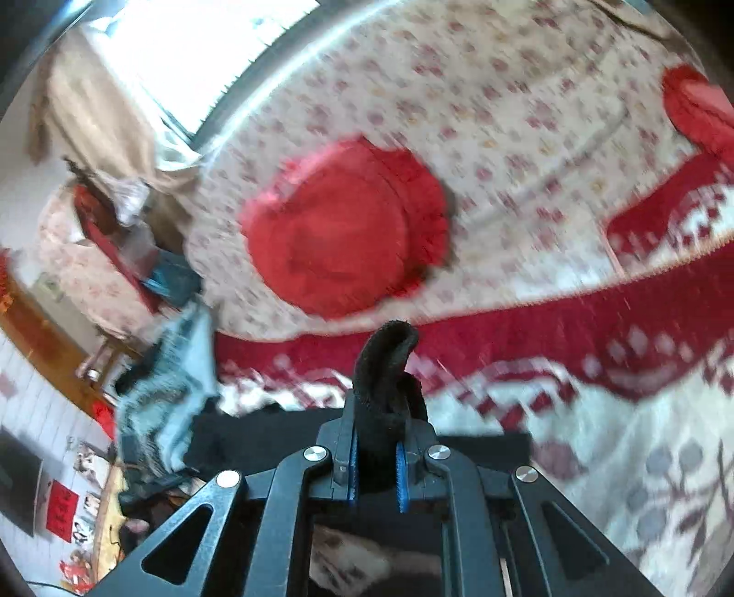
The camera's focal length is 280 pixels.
| sensor-to-spot at (154, 354) distance | 594 mm. |
| the spot at (234, 500) depth (from camera) | 60 mm. |
| Distance (the spot at (154, 354), the spot at (466, 408)) | 745 mm. |
| estimated depth of the spot at (141, 442) | 489 mm. |
| the spot at (322, 564) range from camera | 246 mm. |
| camera depth of the spot at (466, 408) | 261 mm. |
| lens-to-spot at (384, 143) distance | 457 mm. |
